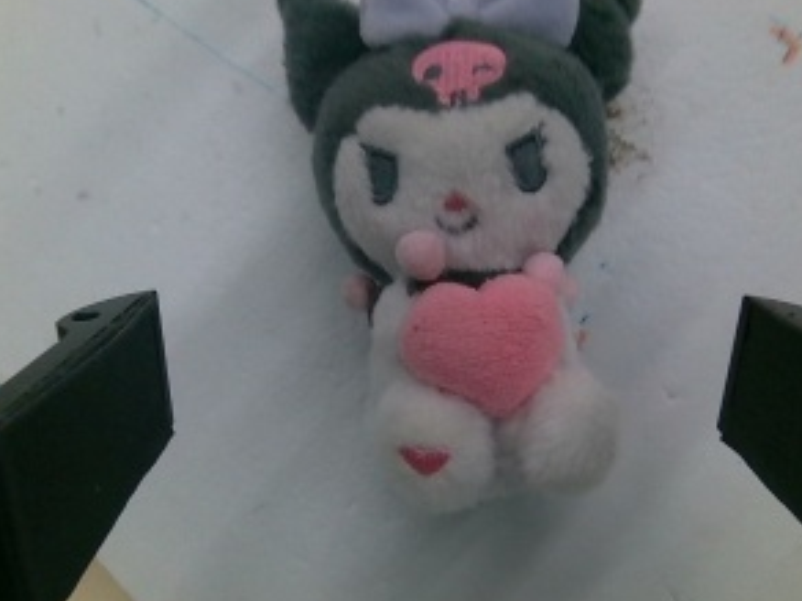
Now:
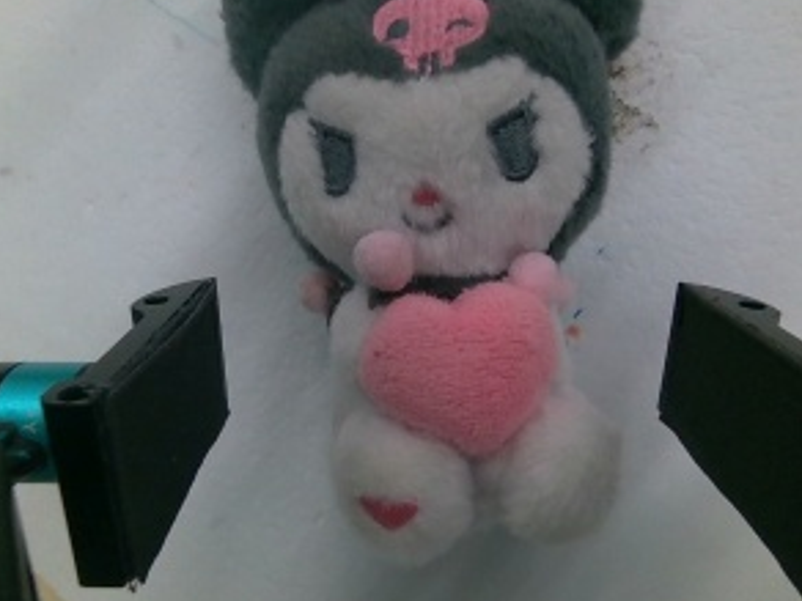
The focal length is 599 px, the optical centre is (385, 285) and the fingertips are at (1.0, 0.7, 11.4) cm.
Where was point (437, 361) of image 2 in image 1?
[465, 331]
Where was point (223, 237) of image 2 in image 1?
[271, 253]
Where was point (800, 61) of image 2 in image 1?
[772, 105]
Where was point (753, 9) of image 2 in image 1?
[730, 62]
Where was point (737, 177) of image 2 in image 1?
[720, 201]
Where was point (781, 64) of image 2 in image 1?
[755, 107]
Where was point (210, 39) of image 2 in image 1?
[265, 86]
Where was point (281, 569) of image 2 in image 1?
[316, 550]
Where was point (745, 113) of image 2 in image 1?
[726, 148]
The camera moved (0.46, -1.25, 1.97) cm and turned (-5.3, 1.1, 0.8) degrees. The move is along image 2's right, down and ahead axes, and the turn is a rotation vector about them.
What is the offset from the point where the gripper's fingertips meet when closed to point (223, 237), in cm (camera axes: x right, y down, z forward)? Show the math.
Match in image 1: (271, 253)
Lens distortion: small
With the camera's turn undone = (271, 253) rotated by (5.3, -1.1, -0.8) degrees = (257, 198)
Shift in y = 198 - 237 = -39 px
Pixels from centre = 198 - 285 = -87 px
Depth = (focal length * move down - pixels from centre * move ahead) / shift = (599 * (-1.25) - (-87) * 1.97) / (-39) = (-748.75 - (-171.39)) / (-39) = -577.36 / (-39) = 14.8 cm
Right of the camera = (x - centre x) * depth / focal length = (223 - 385) * 14.8 / 599 = -4.0 cm
Down from the camera = (y - centre y) * depth / focal length = (237 - 285) * 14.8 / 599 = -1.2 cm
Offset = (right, down, depth) - fingertips = (-4.0, -1.2, 14.8) - (1.0, 0.7, 11.4) = (-5.0, -1.9, 3.4) cm
Would closing now pinch that exact spot? no
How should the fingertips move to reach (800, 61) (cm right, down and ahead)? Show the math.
Match in image 1: (772, 105)
Lens distortion: small
With the camera's turn undone = (772, 105) rotated by (5.3, -1.1, -0.8) degrees = (765, 40)
Shift in x = 765 - 800 = -35 px
Pixels from centre = 765 - 385 = 380 px
Depth = (focal length * move right - pixels from centre * move ahead) / shift = (599 * 0.46 - 380 * 1.97) / (-35) = (275.54 - 748.6) / (-35) = -473.06 / (-35) = 13.5 cm
Right of the camera: about 9.5 cm
Down from the camera: about -5.1 cm
Offset = (right, down, depth) - fingertips = (9.5, -5.1, 13.5) - (1.0, 0.7, 11.4) = (8.5, -5.8, 2.1) cm
Would closing now pinch that exact spot? no
